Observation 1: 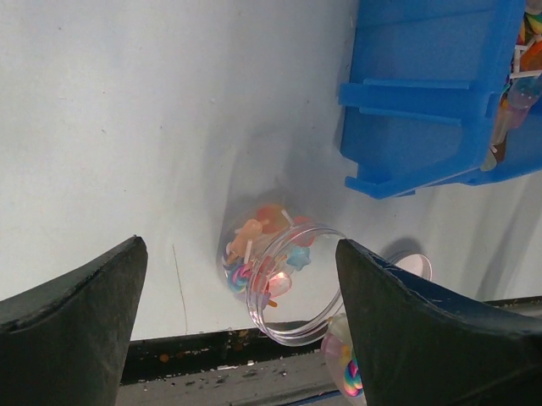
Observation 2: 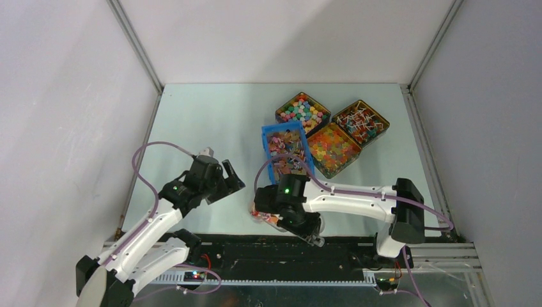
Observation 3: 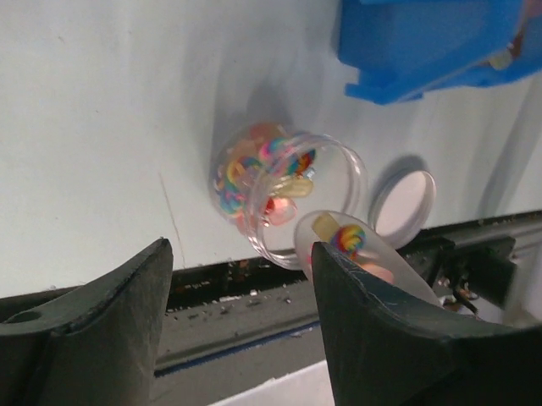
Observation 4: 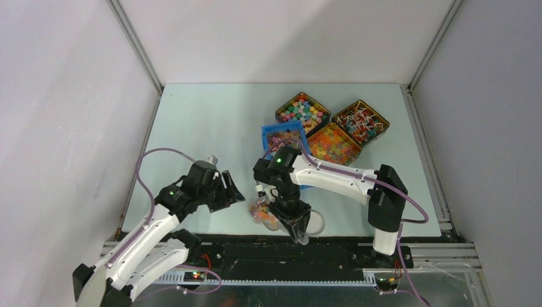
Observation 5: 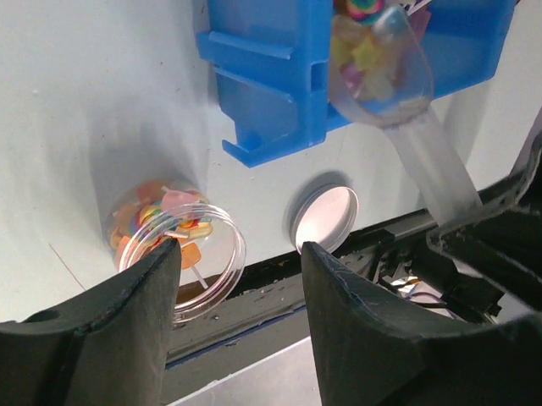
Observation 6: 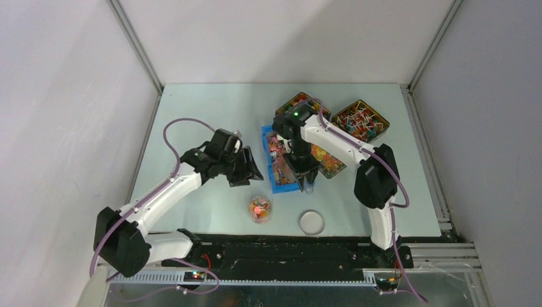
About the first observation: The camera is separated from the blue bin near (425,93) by 8 inches.
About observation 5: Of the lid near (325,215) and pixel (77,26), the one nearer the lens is pixel (77,26).
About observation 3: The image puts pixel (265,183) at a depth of 8 inches.
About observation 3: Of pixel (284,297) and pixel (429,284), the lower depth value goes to pixel (284,297).
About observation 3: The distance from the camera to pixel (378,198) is 14 inches.
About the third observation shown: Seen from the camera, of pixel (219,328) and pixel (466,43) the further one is pixel (219,328).
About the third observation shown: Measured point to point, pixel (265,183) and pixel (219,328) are 6 inches apart.
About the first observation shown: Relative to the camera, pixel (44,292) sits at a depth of 3 inches.
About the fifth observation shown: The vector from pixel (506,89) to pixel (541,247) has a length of 16 inches.
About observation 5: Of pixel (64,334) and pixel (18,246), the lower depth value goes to pixel (64,334).
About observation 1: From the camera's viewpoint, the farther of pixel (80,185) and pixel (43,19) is pixel (80,185).
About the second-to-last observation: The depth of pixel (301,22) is 6 inches.
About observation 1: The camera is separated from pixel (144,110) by 8 inches.
